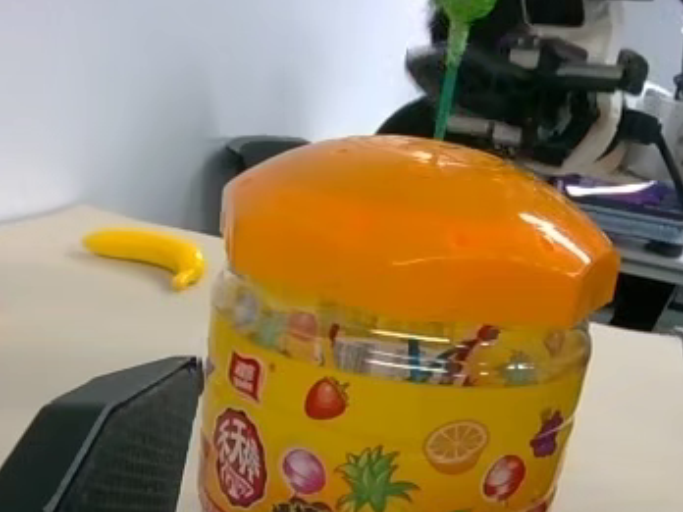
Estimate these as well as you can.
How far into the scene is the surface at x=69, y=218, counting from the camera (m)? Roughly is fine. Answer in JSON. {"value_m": 0.90}
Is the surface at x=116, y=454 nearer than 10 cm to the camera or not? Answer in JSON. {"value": true}
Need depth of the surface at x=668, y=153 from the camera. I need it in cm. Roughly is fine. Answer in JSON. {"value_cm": 41}
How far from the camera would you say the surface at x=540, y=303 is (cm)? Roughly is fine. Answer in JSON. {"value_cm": 21}
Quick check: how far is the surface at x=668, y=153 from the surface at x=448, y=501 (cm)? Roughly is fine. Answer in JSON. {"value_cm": 27}
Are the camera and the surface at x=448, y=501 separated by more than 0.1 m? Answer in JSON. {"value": true}
